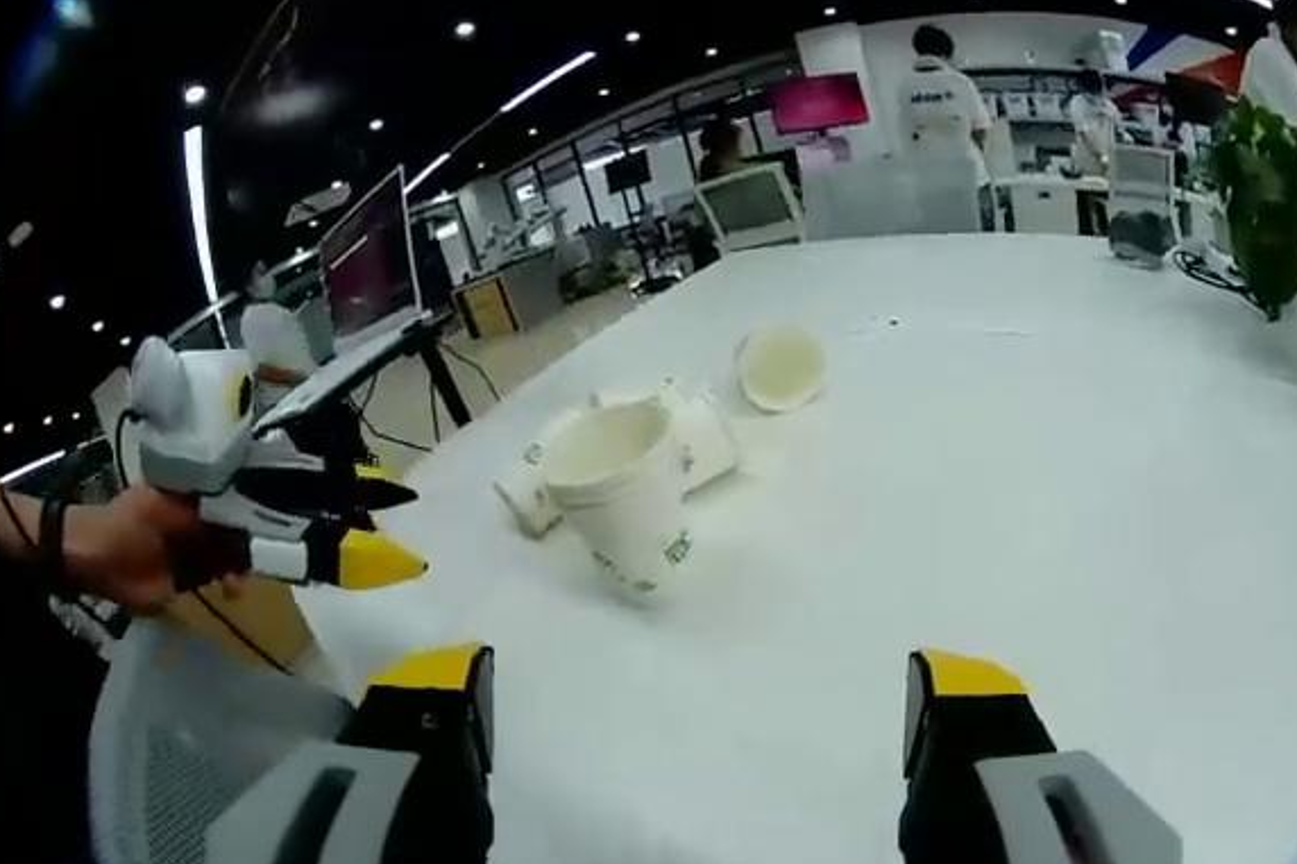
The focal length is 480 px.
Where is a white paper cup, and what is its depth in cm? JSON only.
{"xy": [611, 493], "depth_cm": 21.2}
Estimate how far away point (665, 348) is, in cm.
65.7
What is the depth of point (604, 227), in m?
4.89
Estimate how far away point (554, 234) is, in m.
4.96
